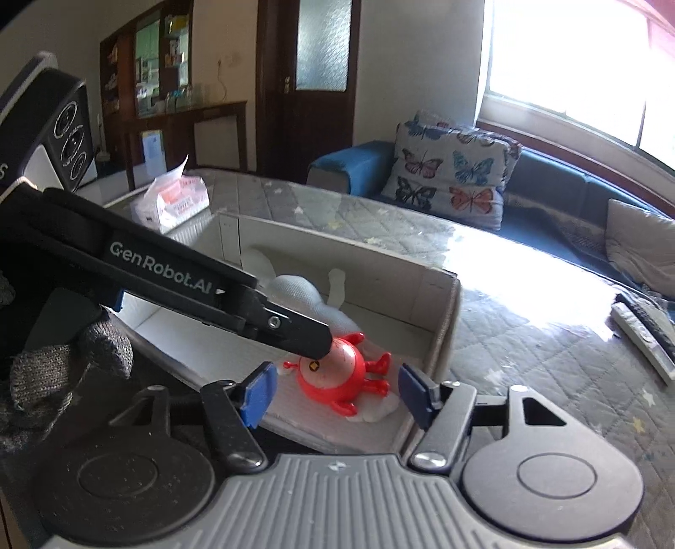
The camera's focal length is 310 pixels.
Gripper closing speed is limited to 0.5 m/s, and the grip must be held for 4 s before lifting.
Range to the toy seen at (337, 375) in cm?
20.8 cm.
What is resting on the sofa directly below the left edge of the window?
A butterfly-patterned cushion
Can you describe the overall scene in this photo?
A black gripper is held over a table in a living room, with its jaws near an open box that has some items inside. Behind the table there is a sofa with cushions beside a bright window. A door and a wooden cabinet stand farther back.
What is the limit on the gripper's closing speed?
The gripper's closing speed is limited to 0.5 m/s.
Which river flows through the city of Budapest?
The Danube
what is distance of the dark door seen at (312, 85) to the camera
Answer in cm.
212.3 cm.
